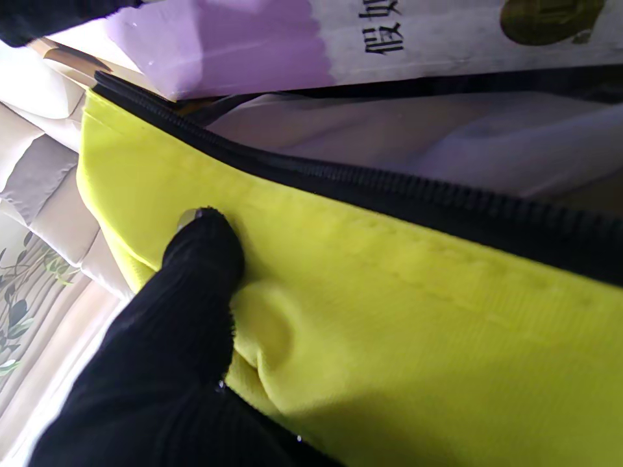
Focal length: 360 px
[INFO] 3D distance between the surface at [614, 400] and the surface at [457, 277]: 32 mm
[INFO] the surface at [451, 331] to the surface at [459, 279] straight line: 11 mm
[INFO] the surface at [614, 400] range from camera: 69 mm
